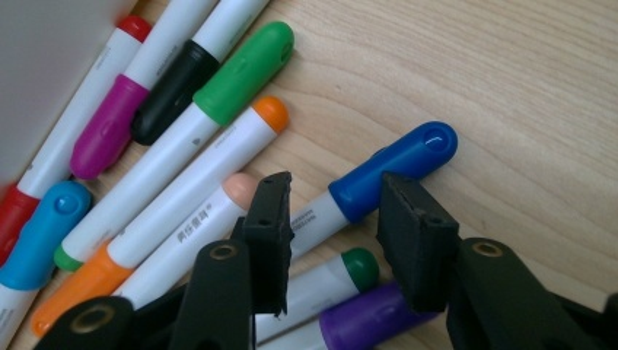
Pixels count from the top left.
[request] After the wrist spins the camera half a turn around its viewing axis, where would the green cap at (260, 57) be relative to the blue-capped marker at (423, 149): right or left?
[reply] Right.
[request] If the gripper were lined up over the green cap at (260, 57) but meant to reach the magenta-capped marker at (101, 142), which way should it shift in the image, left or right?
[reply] Left.
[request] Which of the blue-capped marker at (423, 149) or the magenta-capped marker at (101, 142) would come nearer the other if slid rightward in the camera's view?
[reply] The magenta-capped marker.
